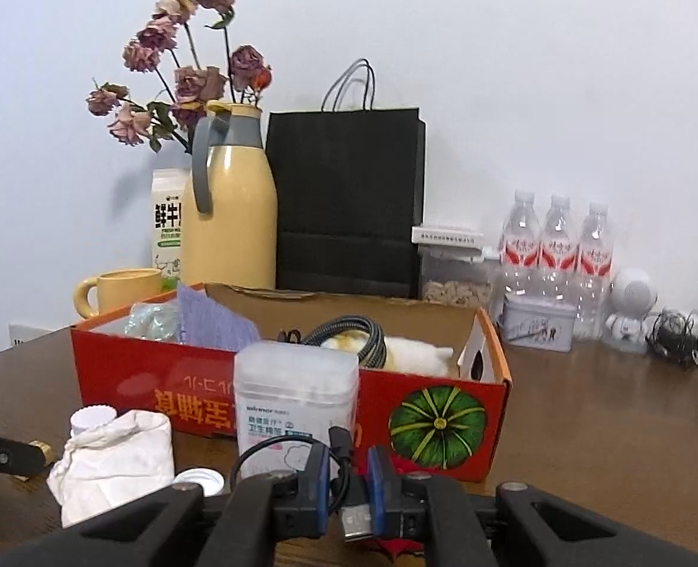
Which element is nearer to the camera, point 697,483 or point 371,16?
point 697,483

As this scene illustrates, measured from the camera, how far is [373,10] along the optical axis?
2.304 feet

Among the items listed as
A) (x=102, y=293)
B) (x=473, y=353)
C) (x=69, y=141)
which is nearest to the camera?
(x=473, y=353)

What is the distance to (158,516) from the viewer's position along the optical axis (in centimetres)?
6.9

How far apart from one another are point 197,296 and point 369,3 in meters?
0.642

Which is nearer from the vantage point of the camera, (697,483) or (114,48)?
(697,483)

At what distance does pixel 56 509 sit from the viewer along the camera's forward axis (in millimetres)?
187

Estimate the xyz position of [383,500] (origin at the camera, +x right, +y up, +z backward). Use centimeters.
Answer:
(0.8, -4.9, -9.1)

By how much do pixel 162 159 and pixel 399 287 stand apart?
0.588 m

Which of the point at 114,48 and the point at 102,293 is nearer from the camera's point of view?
the point at 102,293

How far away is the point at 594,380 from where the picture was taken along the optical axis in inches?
17.97

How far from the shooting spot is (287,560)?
0.177 metres

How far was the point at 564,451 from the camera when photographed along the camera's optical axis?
293 mm

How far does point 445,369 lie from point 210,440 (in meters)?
0.208

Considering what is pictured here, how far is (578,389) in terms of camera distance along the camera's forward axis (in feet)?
1.398

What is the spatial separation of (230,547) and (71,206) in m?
1.153

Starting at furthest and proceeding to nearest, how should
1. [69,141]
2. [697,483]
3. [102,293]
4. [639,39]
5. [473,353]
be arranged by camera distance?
[69,141] > [639,39] > [102,293] > [473,353] > [697,483]

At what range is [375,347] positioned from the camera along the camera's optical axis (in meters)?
0.310

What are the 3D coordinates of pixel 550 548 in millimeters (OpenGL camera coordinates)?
(33, -41, -56)

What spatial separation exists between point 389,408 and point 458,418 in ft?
0.136

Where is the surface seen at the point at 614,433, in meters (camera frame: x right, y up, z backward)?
(0.235, -0.123, -0.320)

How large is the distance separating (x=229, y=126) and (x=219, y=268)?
19.6cm

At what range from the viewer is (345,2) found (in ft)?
2.338
